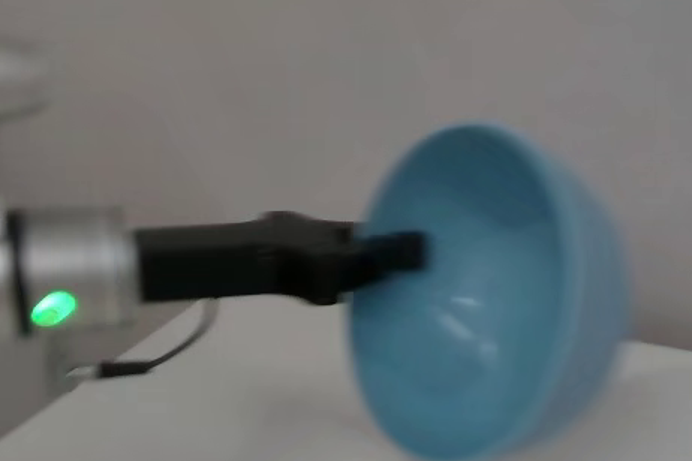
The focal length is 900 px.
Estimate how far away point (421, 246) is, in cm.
43.9
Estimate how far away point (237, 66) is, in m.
0.697
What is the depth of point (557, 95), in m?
0.501
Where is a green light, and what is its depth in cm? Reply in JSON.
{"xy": [59, 306], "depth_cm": 38.4}
